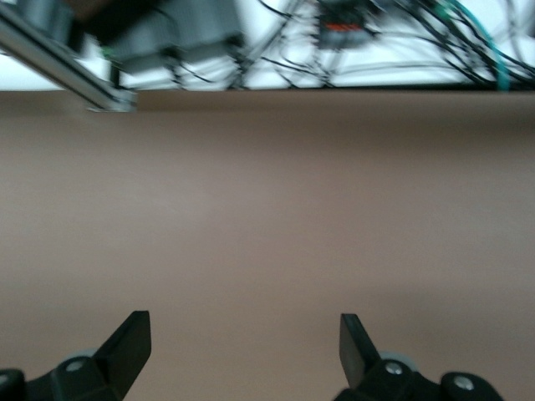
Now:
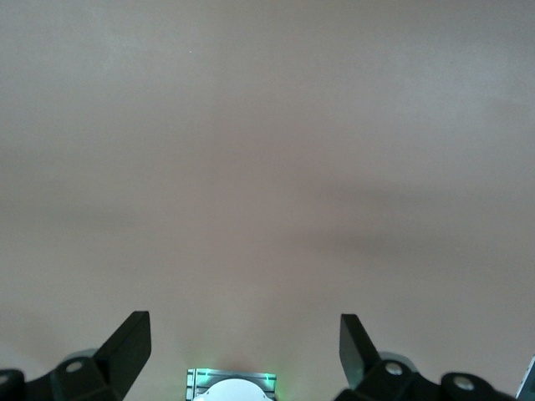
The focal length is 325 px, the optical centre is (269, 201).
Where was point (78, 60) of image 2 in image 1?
[205, 264]
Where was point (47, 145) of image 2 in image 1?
[169, 345]
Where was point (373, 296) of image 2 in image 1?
out of view
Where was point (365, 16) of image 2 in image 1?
[468, 200]
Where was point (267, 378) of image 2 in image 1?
out of view
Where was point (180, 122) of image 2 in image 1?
[299, 314]
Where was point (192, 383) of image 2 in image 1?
out of view
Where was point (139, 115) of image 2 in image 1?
[259, 310]
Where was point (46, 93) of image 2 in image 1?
[174, 295]
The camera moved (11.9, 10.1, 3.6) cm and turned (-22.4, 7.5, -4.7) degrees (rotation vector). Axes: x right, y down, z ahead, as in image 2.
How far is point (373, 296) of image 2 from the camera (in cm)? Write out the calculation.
Same point in image 1: out of view, so can't triangulate
Depth ~ 65.1 cm
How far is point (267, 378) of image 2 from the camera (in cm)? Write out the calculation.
Same point in image 1: out of view, so can't triangulate
Depth ~ 70.5 cm
